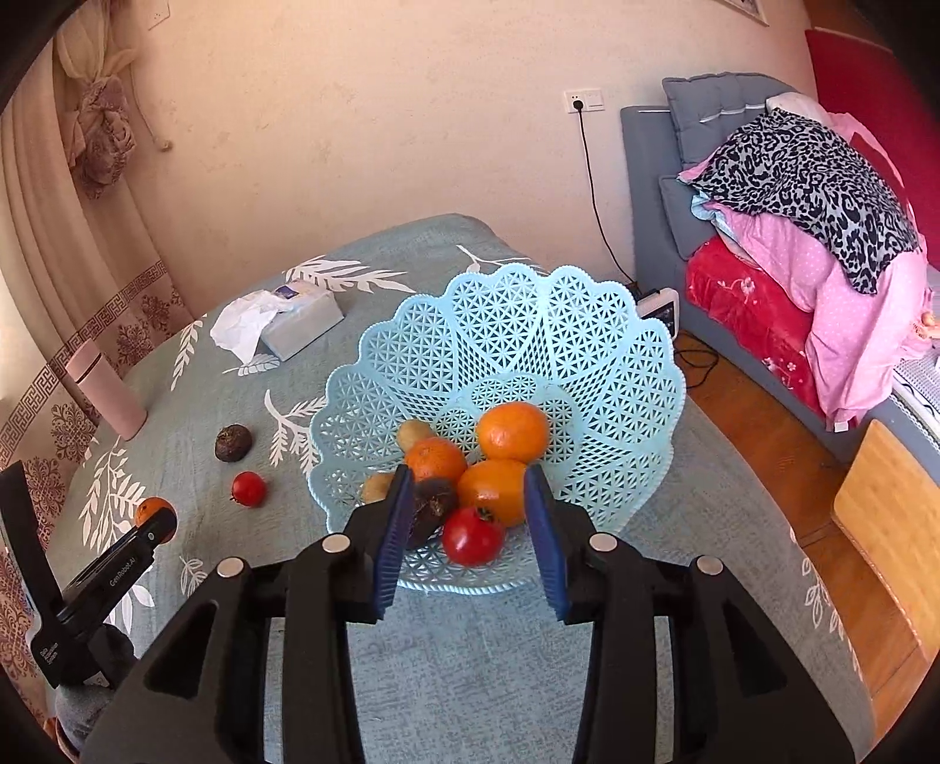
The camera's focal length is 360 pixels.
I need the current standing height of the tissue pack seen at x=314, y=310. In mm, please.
49

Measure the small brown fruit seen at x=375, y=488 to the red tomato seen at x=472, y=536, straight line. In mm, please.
62

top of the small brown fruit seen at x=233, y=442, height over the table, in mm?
20

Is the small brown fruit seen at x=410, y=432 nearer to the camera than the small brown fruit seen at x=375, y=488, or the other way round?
small brown fruit seen at x=375, y=488

